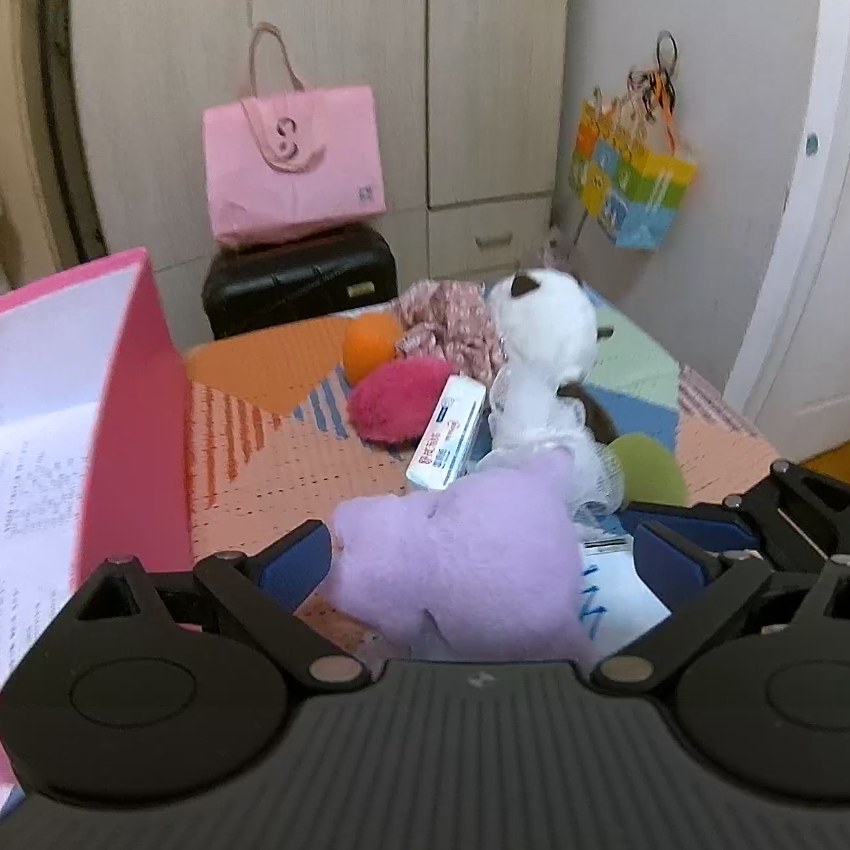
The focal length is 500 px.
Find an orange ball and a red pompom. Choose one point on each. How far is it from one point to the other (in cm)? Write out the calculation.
Orange ball: pixel (370, 337), depth ~ 30.1 cm
Red pompom: pixel (392, 403), depth ~ 26.4 cm
Gap across the image ~ 4.7 cm
Depth gap = 30.1 - 26.4 = 3.7 cm
Distance = sqrt(gap across the image**2 + depth gap**2) = sqrt(4.7**2 + 3.7**2) = 6.0 cm
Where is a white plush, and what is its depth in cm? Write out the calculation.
Pixel: (547, 328)
Edges: (529, 270), (567, 383)
Apparent size = sqrt((567 - 529)**2 + (383 - 270)**2) = 119 px
Real size ~ 7.6 cm
Distance from the camera = focal length * real size / apparent size = 500 * 7.6 / 119 = 31.9 cm
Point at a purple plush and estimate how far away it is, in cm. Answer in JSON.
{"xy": [473, 570], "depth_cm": 16.9}
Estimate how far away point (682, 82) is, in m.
0.680
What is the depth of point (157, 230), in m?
0.759
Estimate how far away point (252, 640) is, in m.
0.066
